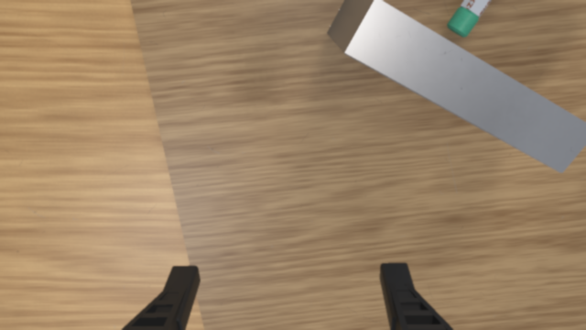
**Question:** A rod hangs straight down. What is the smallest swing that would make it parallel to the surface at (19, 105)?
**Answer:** 90°.

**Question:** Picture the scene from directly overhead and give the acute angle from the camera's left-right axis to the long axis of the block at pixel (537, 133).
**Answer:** 28°.

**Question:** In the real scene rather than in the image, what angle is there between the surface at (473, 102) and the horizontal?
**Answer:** 0°.

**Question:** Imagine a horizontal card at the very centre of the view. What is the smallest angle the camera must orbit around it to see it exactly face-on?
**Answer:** 24°.

